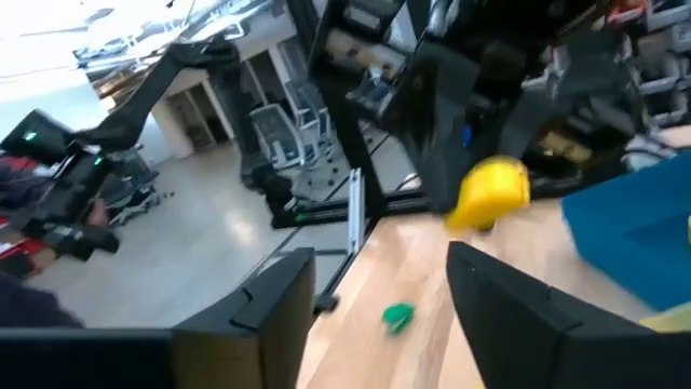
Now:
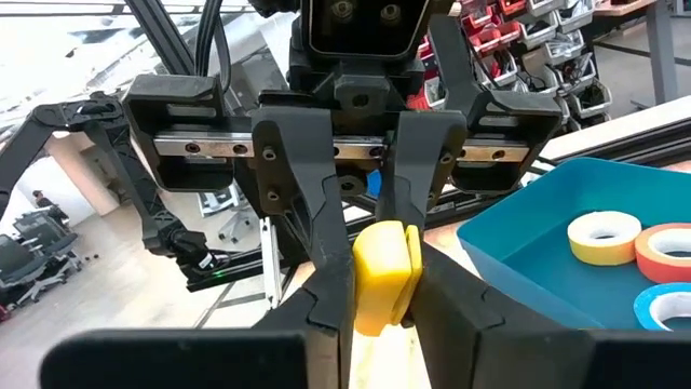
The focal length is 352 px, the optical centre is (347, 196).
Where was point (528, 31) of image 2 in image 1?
[655, 9]
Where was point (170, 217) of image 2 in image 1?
[263, 159]
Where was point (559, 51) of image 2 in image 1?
[688, 36]
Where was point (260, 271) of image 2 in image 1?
[342, 220]
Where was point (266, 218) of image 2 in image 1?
[358, 168]
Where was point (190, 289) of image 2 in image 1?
[274, 225]
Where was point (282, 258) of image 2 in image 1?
[366, 209]
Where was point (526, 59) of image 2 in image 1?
[643, 43]
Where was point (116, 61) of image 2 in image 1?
[207, 13]
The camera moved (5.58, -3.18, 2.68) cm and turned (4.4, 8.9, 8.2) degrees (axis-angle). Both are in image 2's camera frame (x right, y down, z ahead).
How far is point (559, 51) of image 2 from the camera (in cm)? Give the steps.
In image 1: (688, 36)
Lens distortion: small
Without the rotation = (688, 36) rotated by (-4.4, -8.9, -8.2) degrees = (567, 48)
Parallax in x = 567 - 559 = 8 px, too small to triangulate
Depth by eye ≈ 172.8 cm
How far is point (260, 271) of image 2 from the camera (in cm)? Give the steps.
In image 1: (342, 220)
Lens distortion: small
Without the rotation = (342, 220) rotated by (-4.4, -8.9, -8.2) degrees = (292, 252)
Parallax in x = 292 - 260 = 32 px
Pixels from centre = 292 - 347 = -55 px
Depth = (focal length × move right - pixels from centre × move ahead) / parallax = (352 × 5.58 - (-55) × 2.68) / 32 = (1964.16 - (-147.4)) / 32 = 2111.56 / 32 = 66.0 cm
